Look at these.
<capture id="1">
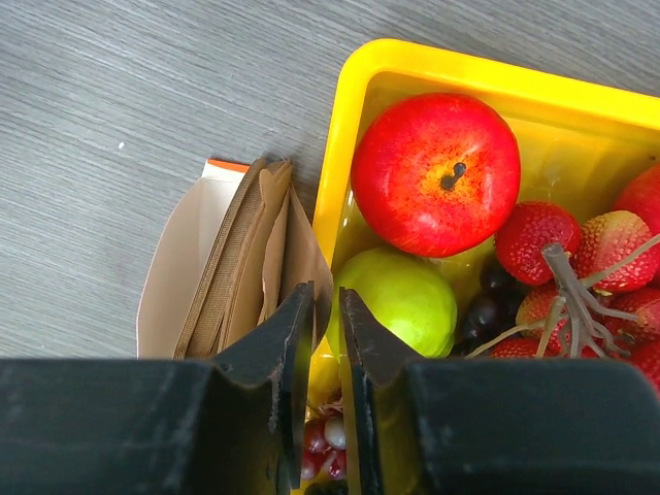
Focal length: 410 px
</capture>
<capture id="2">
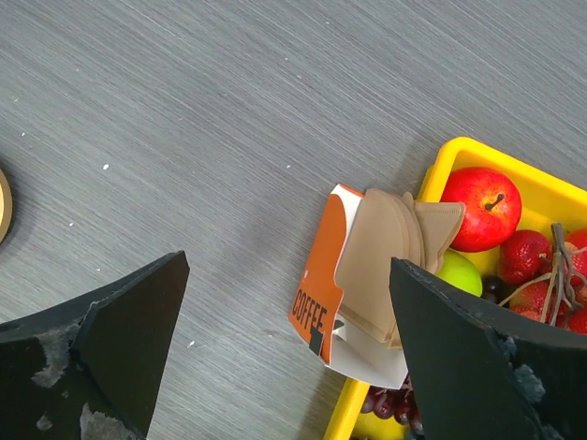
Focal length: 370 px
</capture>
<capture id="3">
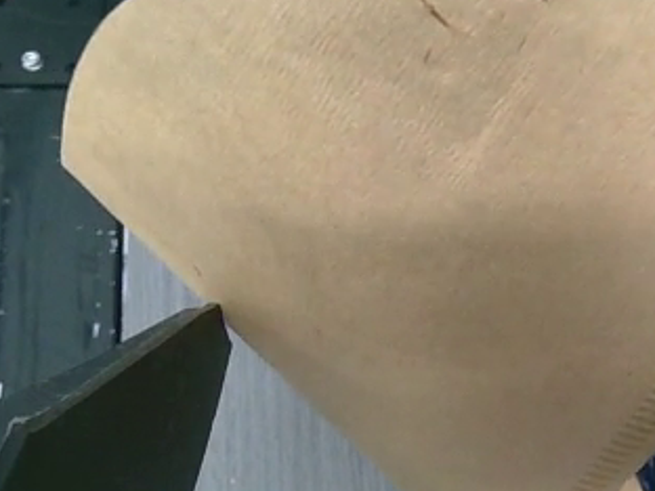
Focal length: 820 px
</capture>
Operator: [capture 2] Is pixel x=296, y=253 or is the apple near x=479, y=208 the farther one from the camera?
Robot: pixel x=296, y=253
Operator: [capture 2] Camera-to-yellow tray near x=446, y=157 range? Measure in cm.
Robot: roughly 31 centimeters
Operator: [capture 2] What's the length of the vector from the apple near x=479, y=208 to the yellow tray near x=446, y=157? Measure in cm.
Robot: roughly 5 centimeters
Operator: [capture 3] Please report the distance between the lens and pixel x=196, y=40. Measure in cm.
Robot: roughly 12 centimeters
